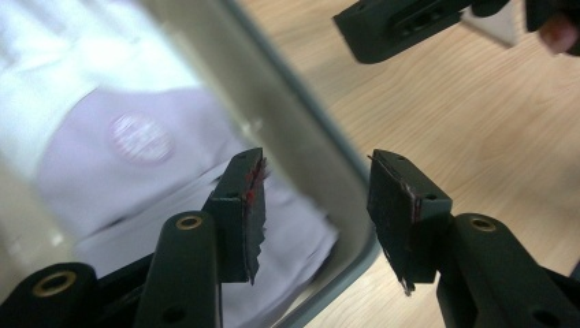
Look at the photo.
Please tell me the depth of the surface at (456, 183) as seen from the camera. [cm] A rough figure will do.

27 cm

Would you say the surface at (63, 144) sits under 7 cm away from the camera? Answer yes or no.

No

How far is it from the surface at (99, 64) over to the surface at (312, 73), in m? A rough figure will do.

0.18 m

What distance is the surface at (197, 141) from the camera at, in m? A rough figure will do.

0.17 m

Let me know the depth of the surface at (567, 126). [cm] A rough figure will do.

33 cm

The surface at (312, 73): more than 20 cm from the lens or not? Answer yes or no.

Yes

